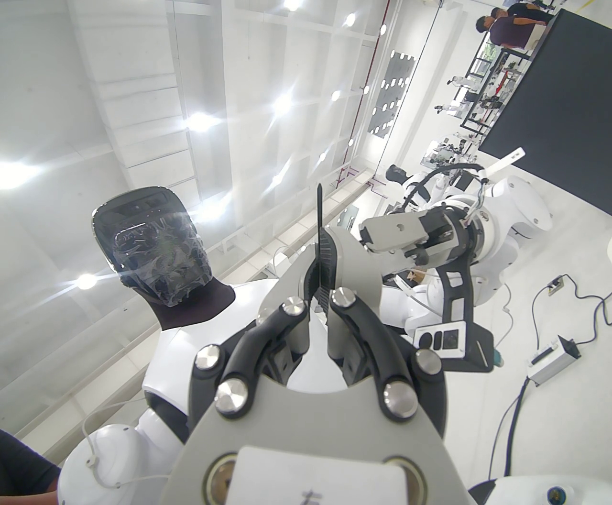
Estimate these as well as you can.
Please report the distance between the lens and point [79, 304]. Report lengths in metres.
Approx. 2.449m

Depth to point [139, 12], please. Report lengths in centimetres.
Approx. 193.1cm

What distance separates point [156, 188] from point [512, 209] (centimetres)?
Approx. 54.5cm

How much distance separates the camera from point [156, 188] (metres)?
Approx. 0.417m

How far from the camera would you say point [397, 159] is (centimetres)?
Approx. 615.4cm

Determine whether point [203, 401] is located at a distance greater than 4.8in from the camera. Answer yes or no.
No

